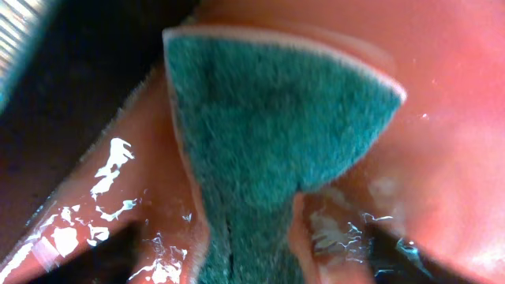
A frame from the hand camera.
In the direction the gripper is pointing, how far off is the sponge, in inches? Still 0.5 inches.
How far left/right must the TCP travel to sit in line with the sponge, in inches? Around 0.5 inches to the right.
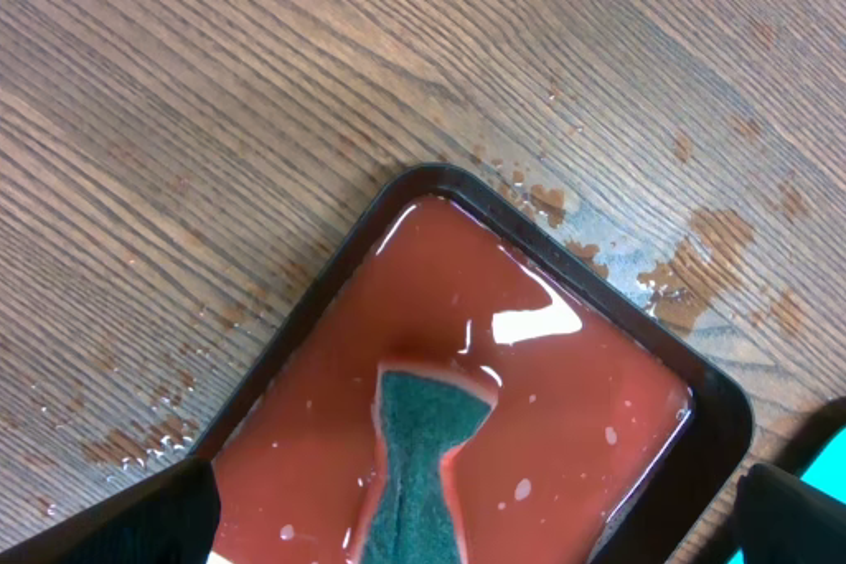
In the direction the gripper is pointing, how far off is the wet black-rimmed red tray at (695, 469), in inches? Still 4.7 inches.
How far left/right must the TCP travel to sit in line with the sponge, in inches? Around 0.7 inches to the left.
